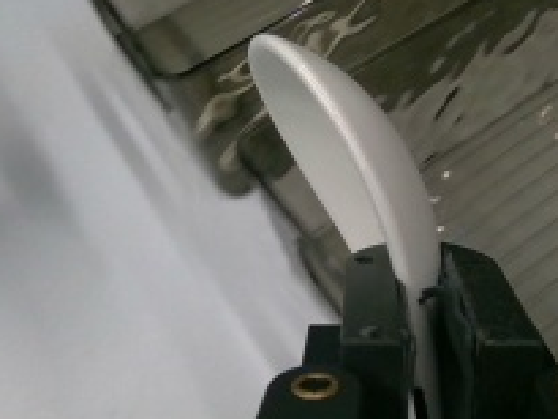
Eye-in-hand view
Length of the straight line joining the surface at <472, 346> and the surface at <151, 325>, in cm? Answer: 20.2 centimeters
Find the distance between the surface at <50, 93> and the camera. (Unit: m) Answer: 0.360 meters
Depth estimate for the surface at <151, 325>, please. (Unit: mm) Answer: 256 millimeters
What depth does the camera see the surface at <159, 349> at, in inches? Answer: 9.8 inches
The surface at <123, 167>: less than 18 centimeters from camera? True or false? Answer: False
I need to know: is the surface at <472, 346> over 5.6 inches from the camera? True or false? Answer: False
